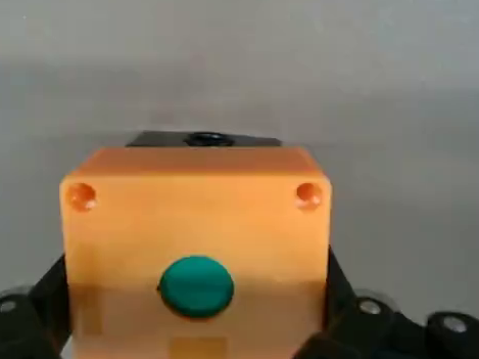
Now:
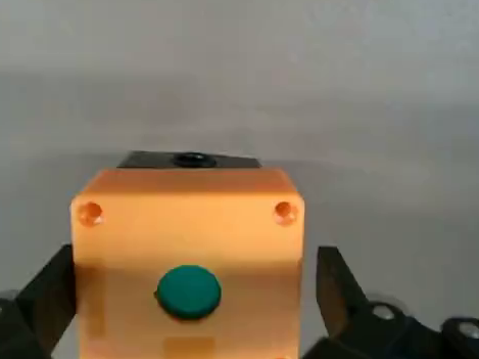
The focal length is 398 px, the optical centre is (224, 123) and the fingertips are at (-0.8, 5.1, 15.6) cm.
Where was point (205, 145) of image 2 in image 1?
[221, 125]
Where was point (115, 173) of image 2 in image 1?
[114, 151]
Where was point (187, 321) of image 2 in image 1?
[195, 320]
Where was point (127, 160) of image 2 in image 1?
[134, 140]
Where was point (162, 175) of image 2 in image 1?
[168, 153]
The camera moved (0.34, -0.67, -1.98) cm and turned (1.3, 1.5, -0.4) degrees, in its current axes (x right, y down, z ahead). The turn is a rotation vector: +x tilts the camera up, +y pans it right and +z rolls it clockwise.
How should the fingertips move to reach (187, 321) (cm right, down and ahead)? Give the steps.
In image 1: (195, 320)
Lens distortion: small, but there's too little parallax to triangulate reliably
Depth ≈ 12.4 cm
Right of the camera = (x - centre x) * depth / focal length = (187 - 224) * 12.4 / 398 = -1.2 cm
Down from the camera = (y - centre y) * depth / focal length = (321 - 123) * 12.4 / 398 = 6.2 cm
From the fingertips = (right, down, depth) - fingertips = (-1.2, 6.2, 12.4) - (-0.8, 5.1, 15.6) = (-0.4, 1.1, -3.2) cm
If I closed now, would that point be between the fingertips? maybe
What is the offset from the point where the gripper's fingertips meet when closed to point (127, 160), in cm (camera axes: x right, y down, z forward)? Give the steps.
In image 1: (134, 140)
Lens distortion: small
With the camera's turn undone = (134, 140) rotated by (-1.3, -1.5, 0.4) degrees = (123, 149)
Parallax in y = 149 - 160 = -11 px
Pixels from centre = 149 - 123 = 26 px
Depth = (focal length * move down - pixels from centre * move ahead) / parallax = (398 * (-0.67) - 26 * (-1.98)) / (-11) = (-266.66 - (-51.48)) / (-11) = -215.18 / (-11) = 19.6 cm
Right of the camera = (x - centre x) * depth / focal length = (127 - 224) * 19.6 / 398 = -4.8 cm
Down from the camera = (y - centre y) * depth / focal length = (160 - 123) * 19.6 / 398 = 1.8 cm
From the fingertips = (right, down, depth) - fingertips = (-4.8, 1.8, 19.6) - (-0.8, 5.1, 15.6) = (-4.0, -3.3, 4.0) cm
If I closed now, would that point be between the fingertips? no
